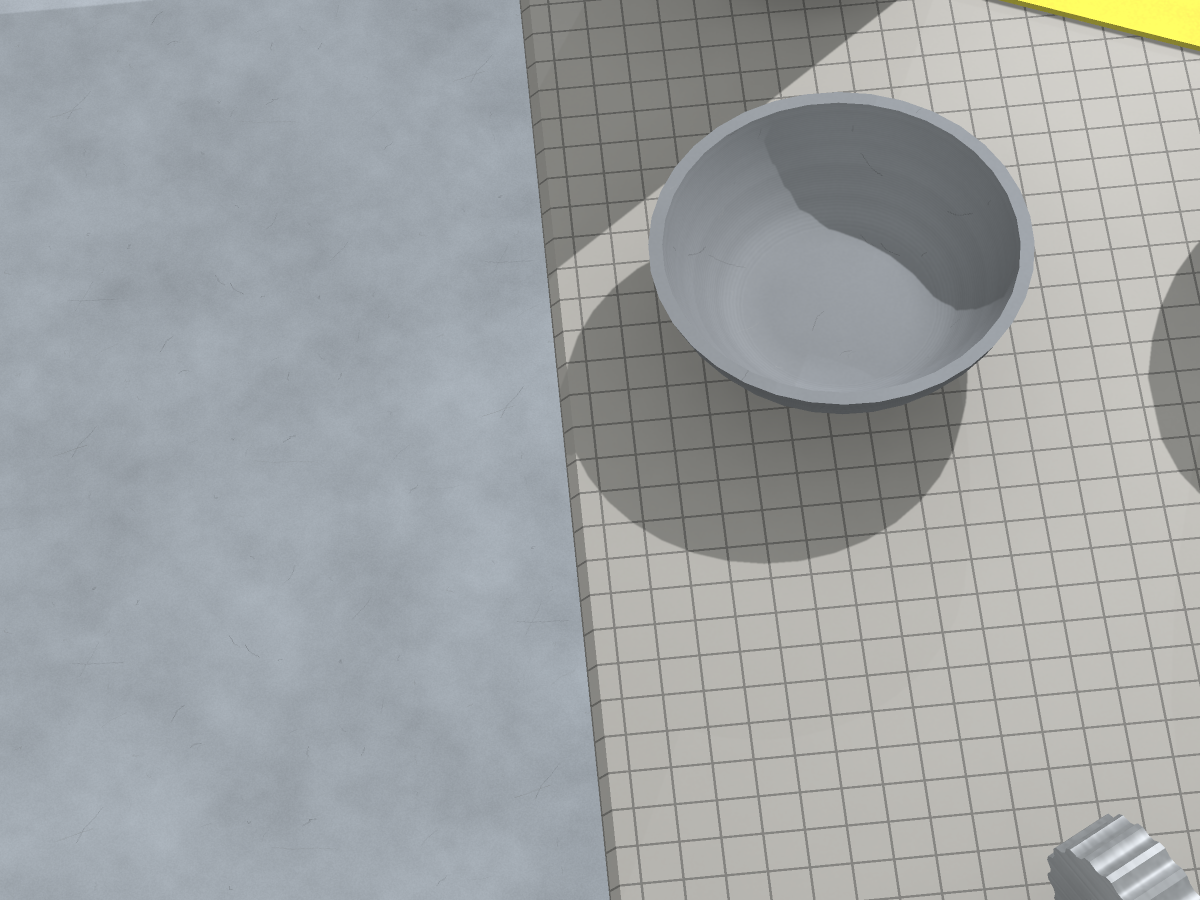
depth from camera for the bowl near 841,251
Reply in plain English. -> From the viewpoint of this photo, the bowl near 841,251 is 0.81m away.
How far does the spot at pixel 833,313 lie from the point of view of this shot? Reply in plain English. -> The spot at pixel 833,313 appears at a camera distance of 0.80m.
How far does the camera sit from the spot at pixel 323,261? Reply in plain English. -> The depth of the spot at pixel 323,261 is 1.82m.
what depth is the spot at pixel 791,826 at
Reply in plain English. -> The distance from the camera to the spot at pixel 791,826 is 0.73m.
